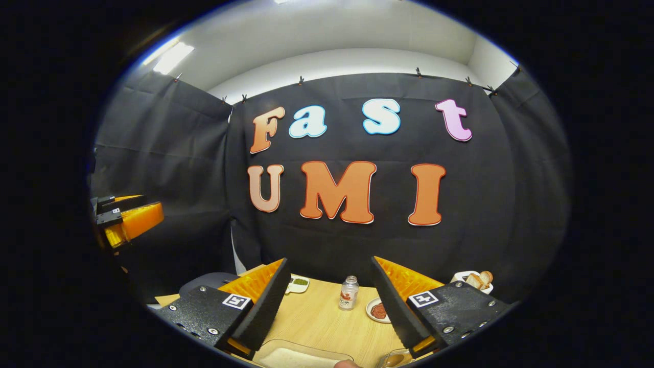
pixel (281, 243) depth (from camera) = 857 millimeters
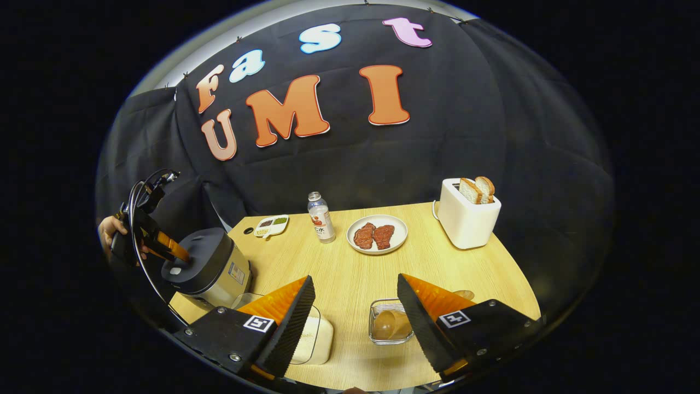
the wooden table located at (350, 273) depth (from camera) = 437 millimeters
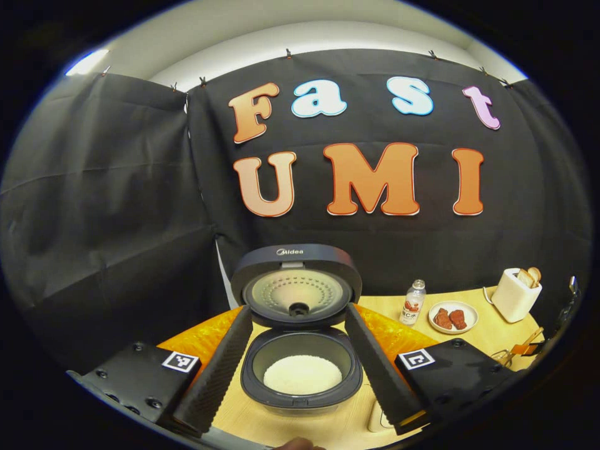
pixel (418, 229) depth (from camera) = 693 millimeters
